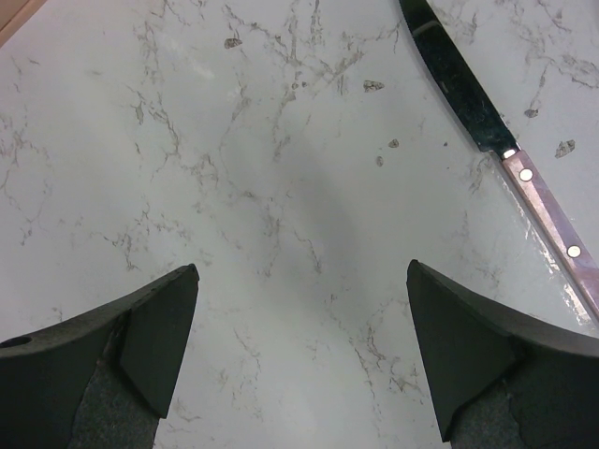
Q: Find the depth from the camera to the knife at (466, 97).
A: 0.189 metres
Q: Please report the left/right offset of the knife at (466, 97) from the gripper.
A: 0.086 metres right
